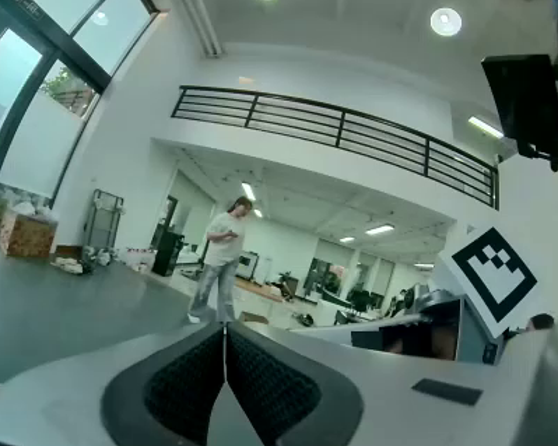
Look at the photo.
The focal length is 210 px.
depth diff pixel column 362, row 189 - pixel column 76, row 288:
1.64 meters.
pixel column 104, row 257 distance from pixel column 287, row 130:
3.57 meters.
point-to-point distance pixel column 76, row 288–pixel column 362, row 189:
3.80 meters.
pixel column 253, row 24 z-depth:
3.18 meters.
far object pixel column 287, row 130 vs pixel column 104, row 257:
Pixel column 287, row 130.
